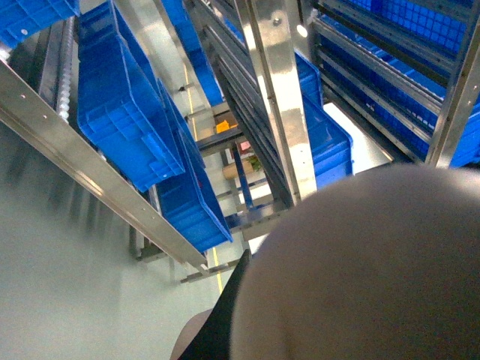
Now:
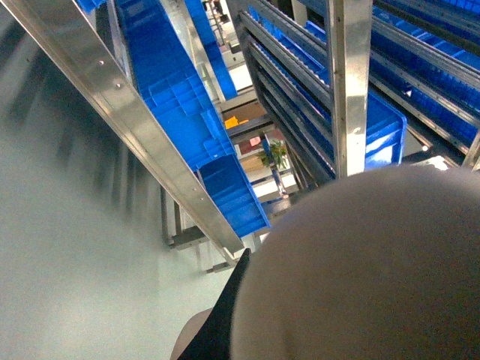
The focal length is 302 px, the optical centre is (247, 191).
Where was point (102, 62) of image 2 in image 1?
[24, 97]
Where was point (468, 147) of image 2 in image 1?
[423, 162]
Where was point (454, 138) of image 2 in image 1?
[412, 153]
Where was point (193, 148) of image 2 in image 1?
[140, 169]
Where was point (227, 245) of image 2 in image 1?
[188, 259]
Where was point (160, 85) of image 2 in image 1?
[97, 111]
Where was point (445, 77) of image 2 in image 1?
[401, 94]
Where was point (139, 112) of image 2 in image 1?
[72, 140]
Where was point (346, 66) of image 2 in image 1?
[276, 92]
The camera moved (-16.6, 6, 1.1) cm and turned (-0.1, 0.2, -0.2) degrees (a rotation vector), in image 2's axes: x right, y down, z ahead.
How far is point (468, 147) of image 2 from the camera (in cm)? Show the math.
Same point in image 1: (423, 162)
Lens distortion: small
Without the rotation = (423, 162) rotated by (0.1, -0.2, 0.2) degrees = (422, 162)
Shift in x = 422 - 468 = -46 px
Pixels from centre = 422 - 247 = 175 px
Depth = (focal length · move right - pixels from centre · move ahead) / shift = (302 · (-16.6) - 175 · 1.1) / (-46) = (-5013.2 - 192.5) / (-46) = -5205.7 / (-46) = 113.2 cm
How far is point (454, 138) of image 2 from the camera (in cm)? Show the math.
Same point in image 1: (412, 153)
Lens distortion: small
Without the rotation = (412, 153) rotated by (0.1, -0.2, 0.2) degrees = (411, 153)
Shift in x = 411 - 454 = -43 px
Pixels from centre = 411 - 247 = 164 px
Depth = (focal length · move right - pixels from centre · move ahead) / shift = (302 · (-16.6) - 164 · 1.1) / (-43) = (-5013.2 - 180.4) / (-43) = -5193.6 / (-43) = 120.8 cm
